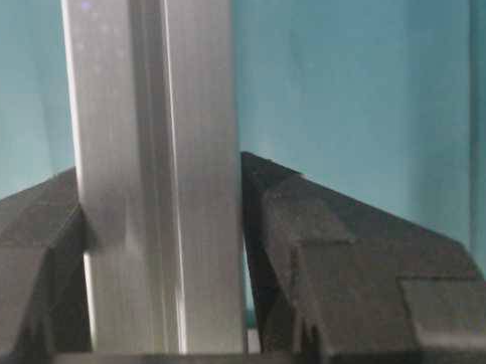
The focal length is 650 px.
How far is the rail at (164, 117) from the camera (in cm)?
10.8
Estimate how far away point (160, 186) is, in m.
0.112
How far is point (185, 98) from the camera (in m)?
0.109
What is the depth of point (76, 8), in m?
0.105
